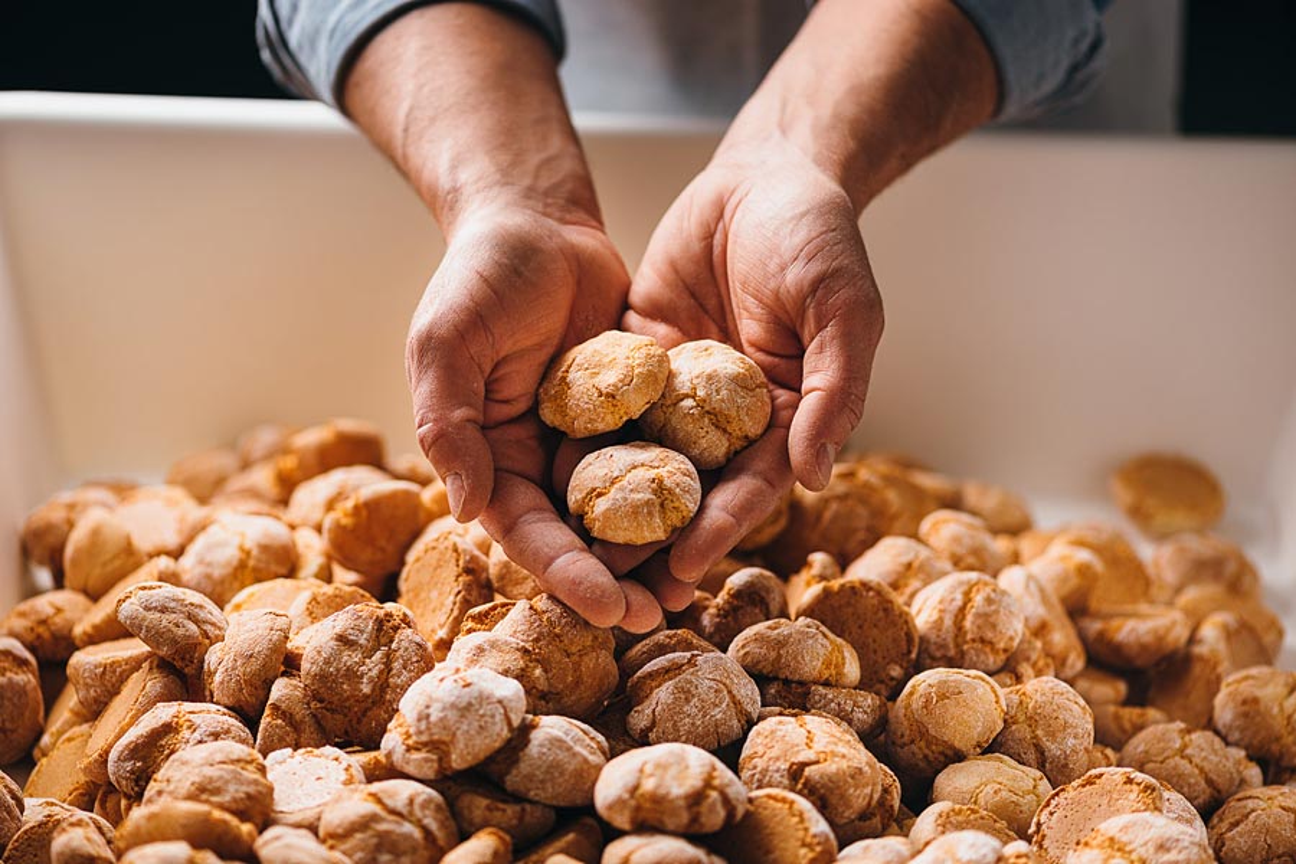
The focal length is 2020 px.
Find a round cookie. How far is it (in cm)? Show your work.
Position in the image: (709, 403)
Opposite edges: (678, 450), (740, 353)
Size in pixels = sqrt((740 - 678)**2 + (450 - 353)**2) = 115 px
Actual size ~ 3.7 cm
Depth = focal length * actual size / size in pixels = 2020 * 3.7 / 115 = 65.0 cm
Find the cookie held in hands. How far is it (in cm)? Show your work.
Position in the image: (634, 493)
Opposite edges: (568, 494), (700, 491)
Size in pixels = sqrt((700 - 568)**2 + (494 - 491)**2) = 132 px
Actual size ~ 4.1 cm
Depth = focal length * actual size / size in pixels = 2020 * 4.1 / 132 = 62.7 cm
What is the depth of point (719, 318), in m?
0.732
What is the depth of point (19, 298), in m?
0.883
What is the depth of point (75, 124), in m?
0.871
